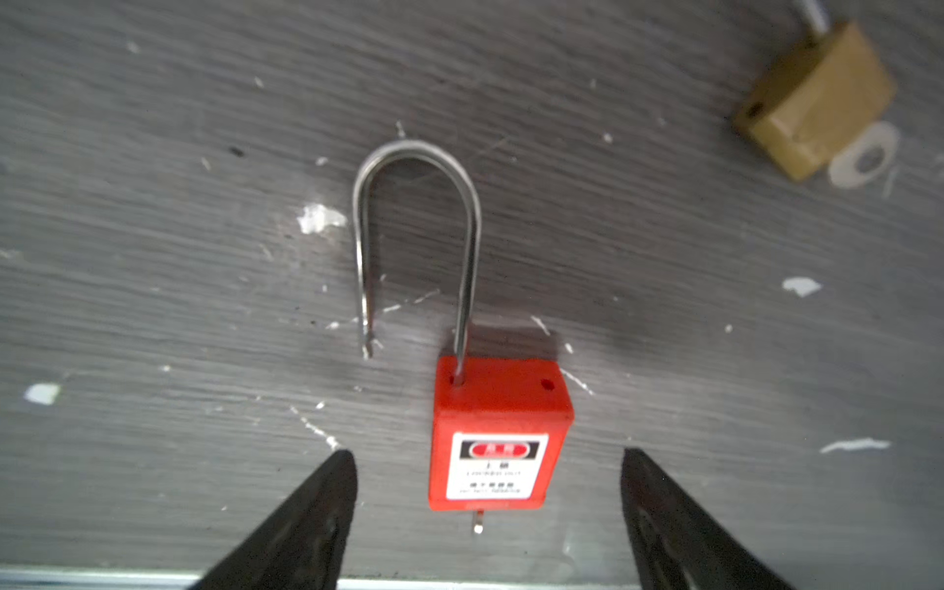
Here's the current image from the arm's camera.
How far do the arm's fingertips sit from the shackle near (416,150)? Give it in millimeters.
82 millimeters
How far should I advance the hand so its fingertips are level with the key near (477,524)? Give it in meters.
0.026 meters
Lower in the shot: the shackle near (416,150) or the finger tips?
the finger tips
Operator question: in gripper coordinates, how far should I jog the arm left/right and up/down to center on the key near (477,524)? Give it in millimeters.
2 millimeters to the left; 70 millimeters down
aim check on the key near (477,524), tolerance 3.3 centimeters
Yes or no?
no
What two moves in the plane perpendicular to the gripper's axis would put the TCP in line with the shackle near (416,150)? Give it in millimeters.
14 millimeters to the left; 79 millimeters up
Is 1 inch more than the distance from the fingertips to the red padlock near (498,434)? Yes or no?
yes
